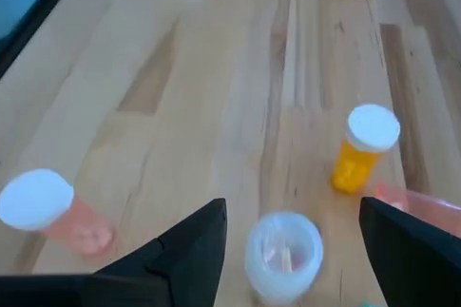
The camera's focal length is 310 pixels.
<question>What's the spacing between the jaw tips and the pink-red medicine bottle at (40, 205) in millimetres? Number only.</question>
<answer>111</answer>
